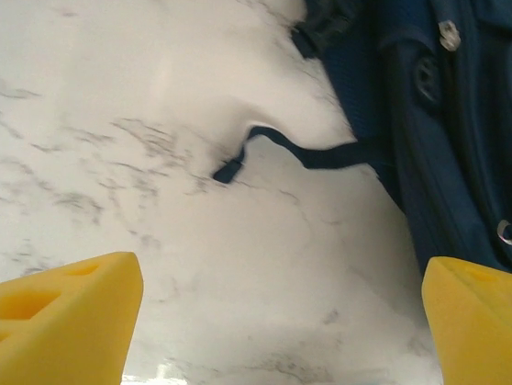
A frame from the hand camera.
If a hand at the photo's centre retreats from the large navy-blue fabric backpack at (473, 82), does it go right or left?
(1) right (2) left
Answer: (2)
Is a right pan the correct fix for the large navy-blue fabric backpack at (473, 82) being off-centre?
(1) yes (2) no
Answer: (1)
